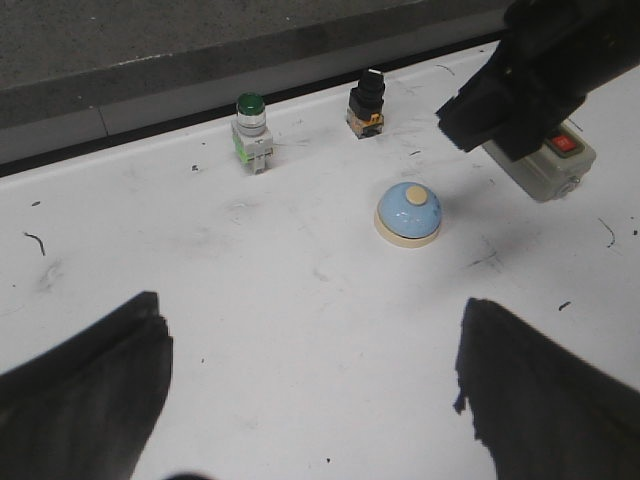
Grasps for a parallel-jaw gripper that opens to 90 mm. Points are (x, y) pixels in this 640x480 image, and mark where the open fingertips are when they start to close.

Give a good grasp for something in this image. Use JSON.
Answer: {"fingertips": [[343, 84], [392, 110]]}

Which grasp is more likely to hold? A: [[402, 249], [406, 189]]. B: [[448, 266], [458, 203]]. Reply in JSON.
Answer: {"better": "A", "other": "misses"}

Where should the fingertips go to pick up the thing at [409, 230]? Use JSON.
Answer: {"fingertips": [[367, 217], [445, 209]]}

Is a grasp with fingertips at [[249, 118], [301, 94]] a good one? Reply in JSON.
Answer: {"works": false, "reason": "finger_hits_object"}

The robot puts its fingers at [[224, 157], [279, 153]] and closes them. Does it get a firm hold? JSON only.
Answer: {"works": false, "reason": "misses"}

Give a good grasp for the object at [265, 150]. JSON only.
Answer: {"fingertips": [[224, 125], [277, 125]]}

